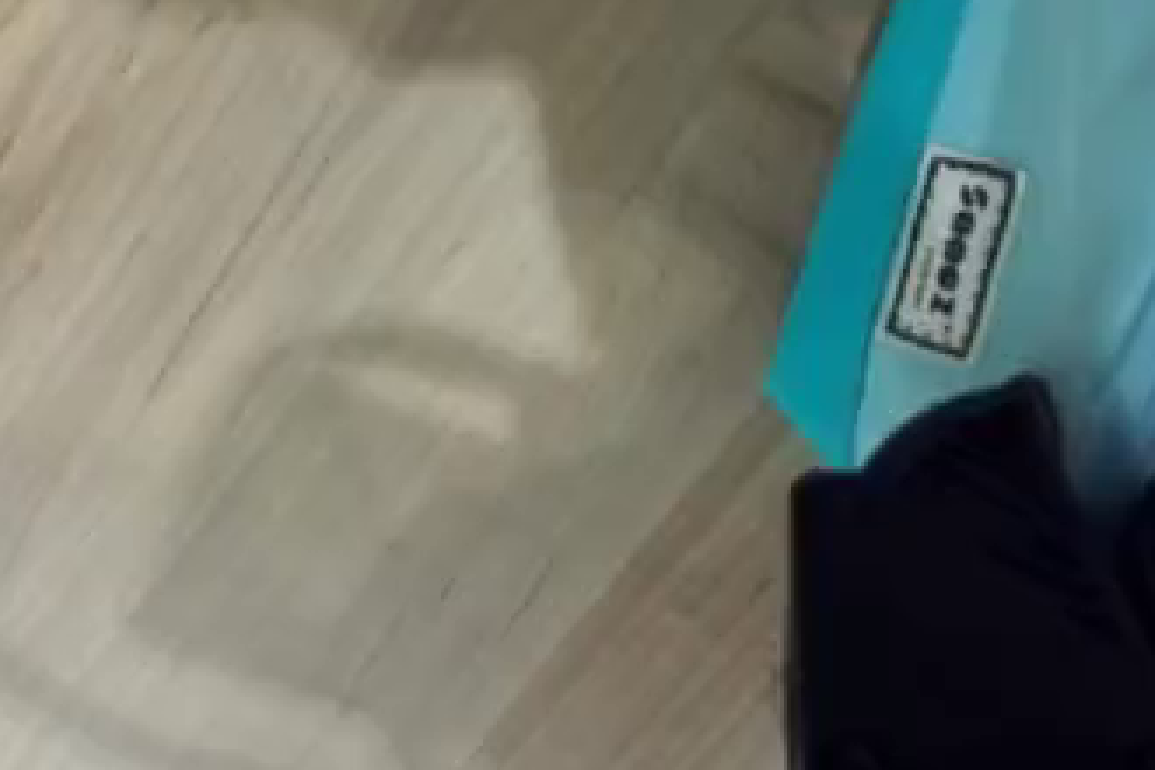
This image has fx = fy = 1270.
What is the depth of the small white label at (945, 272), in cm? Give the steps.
Real size ≈ 3.4 cm
Edge pixels: (925, 347), (978, 158)
Size in pixels = √((978 - 925)² + (347 - 158)²) = 196 px
Depth = focal length · real size / size in pixels = 1270 · 3.4 / 196 = 22.0 cm
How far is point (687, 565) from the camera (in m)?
0.26
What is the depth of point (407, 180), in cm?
23.4
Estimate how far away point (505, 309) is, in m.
0.24
